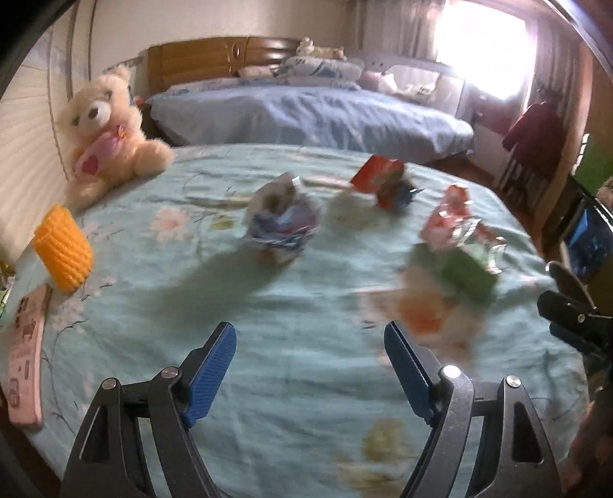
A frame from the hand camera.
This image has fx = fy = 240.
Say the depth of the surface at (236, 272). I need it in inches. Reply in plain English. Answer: From where the picture was taken, the surface at (236, 272) is about 7.0 in away.
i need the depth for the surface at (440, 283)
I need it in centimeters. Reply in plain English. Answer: Along the camera's viewing axis, the surface at (440, 283) is 18.4 cm out.
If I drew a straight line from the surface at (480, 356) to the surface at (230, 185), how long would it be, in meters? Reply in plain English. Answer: The Euclidean distance from the surface at (480, 356) to the surface at (230, 185) measures 0.312 m.
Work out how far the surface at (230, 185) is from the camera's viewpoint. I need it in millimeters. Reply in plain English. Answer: The surface at (230, 185) sits 269 mm from the camera.
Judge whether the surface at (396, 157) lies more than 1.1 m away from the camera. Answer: No
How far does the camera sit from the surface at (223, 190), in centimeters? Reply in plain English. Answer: From the viewpoint of this photo, the surface at (223, 190) is 26.1 cm away.
